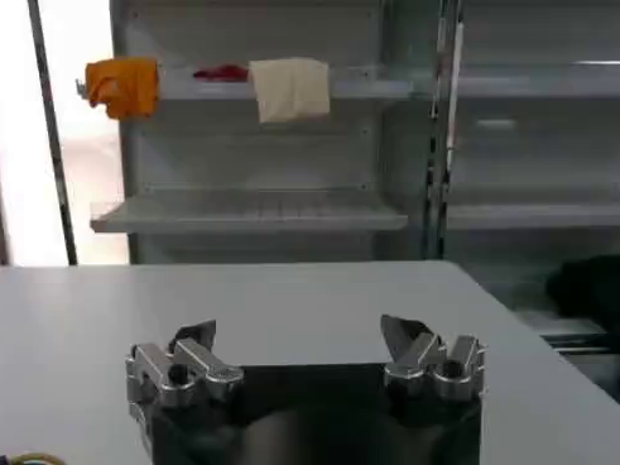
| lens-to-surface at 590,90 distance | 3.8 ft |
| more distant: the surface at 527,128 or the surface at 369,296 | the surface at 527,128 |
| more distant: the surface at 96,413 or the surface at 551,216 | the surface at 551,216 |
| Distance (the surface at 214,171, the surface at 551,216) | 3.6 ft |
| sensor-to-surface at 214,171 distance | 4.9 ft |
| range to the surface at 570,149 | 5.2 ft |
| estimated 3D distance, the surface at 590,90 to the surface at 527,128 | 1.3 ft |
